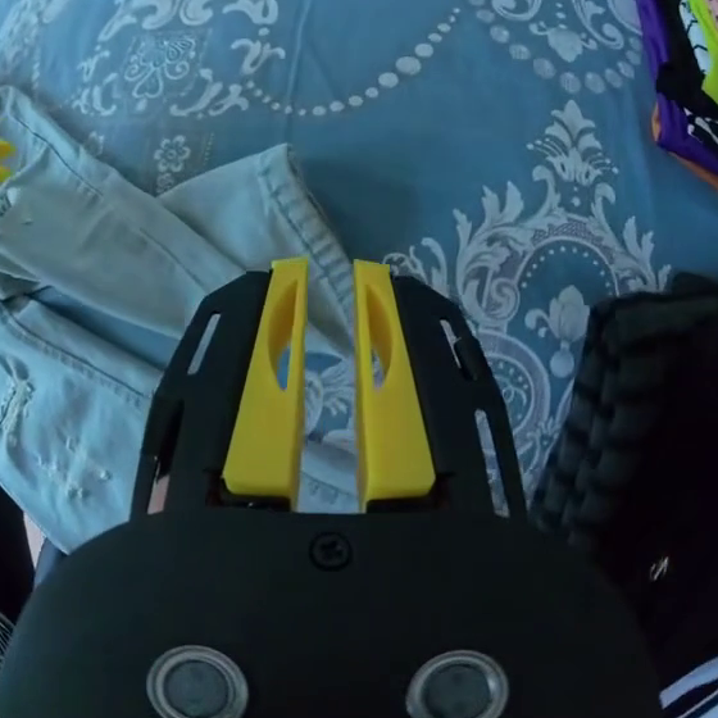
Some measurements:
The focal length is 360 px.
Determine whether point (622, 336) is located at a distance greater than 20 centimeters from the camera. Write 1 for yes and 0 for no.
0
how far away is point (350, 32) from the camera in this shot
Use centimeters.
20.2
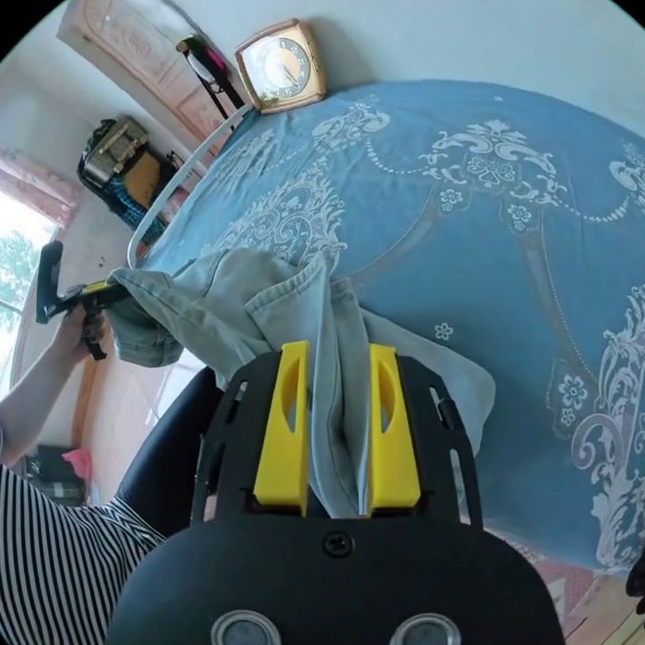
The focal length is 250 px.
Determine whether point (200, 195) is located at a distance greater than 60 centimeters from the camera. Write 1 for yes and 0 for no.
1
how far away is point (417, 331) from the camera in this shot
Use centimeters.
27.3
